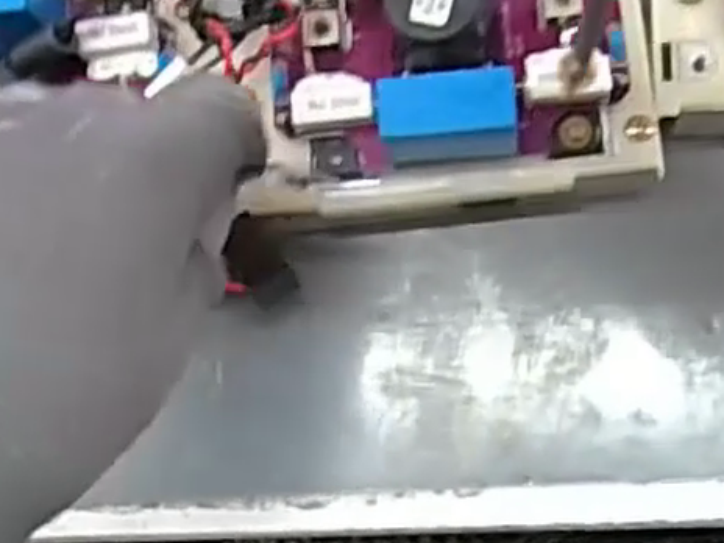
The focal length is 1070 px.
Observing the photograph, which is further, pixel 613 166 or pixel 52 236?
pixel 613 166

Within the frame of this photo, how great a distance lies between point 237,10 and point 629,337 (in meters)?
0.148

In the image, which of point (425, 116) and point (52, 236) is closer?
point (52, 236)

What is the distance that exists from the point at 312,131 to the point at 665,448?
0.138 metres

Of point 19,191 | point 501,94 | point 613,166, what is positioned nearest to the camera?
point 19,191

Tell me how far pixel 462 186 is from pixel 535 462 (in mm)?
84

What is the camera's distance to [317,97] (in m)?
0.296

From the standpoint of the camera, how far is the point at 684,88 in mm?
299

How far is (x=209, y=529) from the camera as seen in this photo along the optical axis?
329 millimetres

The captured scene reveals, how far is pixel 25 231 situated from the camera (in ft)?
0.650

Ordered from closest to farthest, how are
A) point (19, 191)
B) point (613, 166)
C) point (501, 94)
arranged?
point (19, 191)
point (501, 94)
point (613, 166)

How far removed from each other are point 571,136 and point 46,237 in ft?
0.510

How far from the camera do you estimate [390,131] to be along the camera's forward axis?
27.3 centimetres

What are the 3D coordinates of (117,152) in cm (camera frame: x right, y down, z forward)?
(-4.6, -2.3, 20.5)

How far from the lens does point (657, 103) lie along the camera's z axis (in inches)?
11.76

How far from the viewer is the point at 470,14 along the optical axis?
283 millimetres

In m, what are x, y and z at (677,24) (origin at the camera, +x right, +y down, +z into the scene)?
(0.090, -0.071, 0.300)

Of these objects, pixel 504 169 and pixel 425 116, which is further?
pixel 504 169

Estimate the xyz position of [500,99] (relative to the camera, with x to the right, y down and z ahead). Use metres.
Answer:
(0.035, -0.044, 0.270)

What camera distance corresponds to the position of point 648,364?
0.315m

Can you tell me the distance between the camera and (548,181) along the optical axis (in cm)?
30.3

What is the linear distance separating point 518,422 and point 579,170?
0.077 metres

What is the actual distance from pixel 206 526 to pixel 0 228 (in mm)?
160
